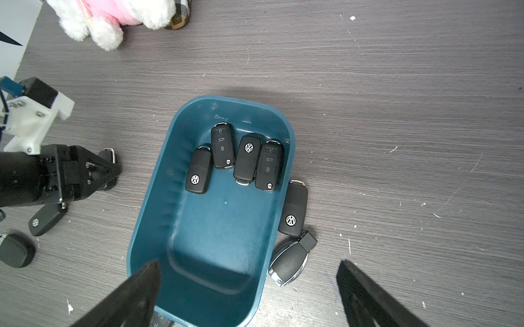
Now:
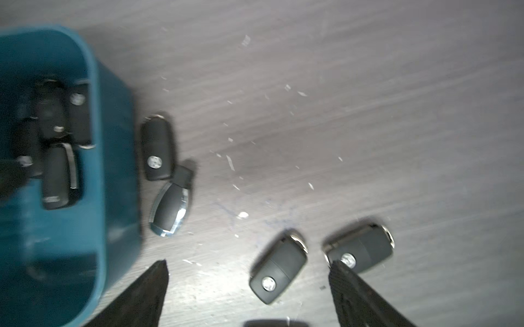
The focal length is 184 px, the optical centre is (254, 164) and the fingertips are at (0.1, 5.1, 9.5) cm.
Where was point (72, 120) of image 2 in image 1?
[239, 160]
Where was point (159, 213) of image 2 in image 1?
[278, 261]
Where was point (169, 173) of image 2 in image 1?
[298, 234]
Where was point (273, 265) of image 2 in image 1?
out of view
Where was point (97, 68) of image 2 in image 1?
[293, 144]
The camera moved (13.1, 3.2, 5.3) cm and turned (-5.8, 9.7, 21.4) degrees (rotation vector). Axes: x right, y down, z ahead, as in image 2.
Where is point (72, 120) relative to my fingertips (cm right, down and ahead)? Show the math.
In image 1: (239, 160)
Lens distortion: small
Corrected for the turn = (239, 160) rotated by (5.8, -9.7, -21.4) degrees = (203, 153)
Disparity in x = 203 − 72 = 131 px
Pixels from centre = 203 − 254 = -51 px
Depth = (focal length × move right − pixels from centre × move ahead) ÷ disparity = (184 × 13.1 − (-51) × 5.3) ÷ 131 = (2410.4 − (-270.3)) ÷ 131 = 2680.7 ÷ 131 = 20.5 cm
Right of the camera ≈ -20.4 cm
Down from the camera ≈ -4.6 cm
Offset = (right, down, depth) − fingertips = (-20.4, -4.6, 20.5) − (0.1, 5.1, 9.5) = (-20.5, -9.7, 11.0) cm
Is that point where the fingertips would close? no
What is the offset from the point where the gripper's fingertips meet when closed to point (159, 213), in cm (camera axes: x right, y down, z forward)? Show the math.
In image 1: (278, 261)
Lens distortion: small
Corrected for the turn = (278, 261) rotated by (5.8, -9.7, -21.4) degrees = (275, 228)
Disparity in x = 275 − 159 = 116 px
Pixels from centre = 275 − 254 = 21 px
Depth = (focal length × move right − pixels from centre × move ahead) ÷ disparity = (184 × 13.1 − 21 × 5.3) ÷ 116 = (2410.4 − 111.3) ÷ 116 = 2299.1 ÷ 116 = 19.8 cm
Right of the camera ≈ -10.3 cm
Down from the camera ≈ 4.9 cm
Offset = (right, down, depth) − fingertips = (-10.3, 4.9, 19.8) − (0.1, 5.1, 9.5) = (-10.4, -0.2, 10.3) cm
Is that point where the fingertips would close? no
